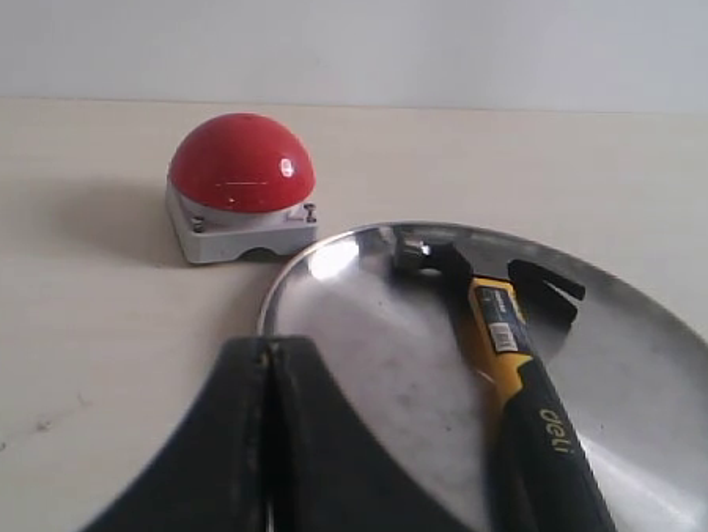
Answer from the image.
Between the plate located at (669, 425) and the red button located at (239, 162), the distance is 26.5 cm.
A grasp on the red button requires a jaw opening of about 8.6 cm.
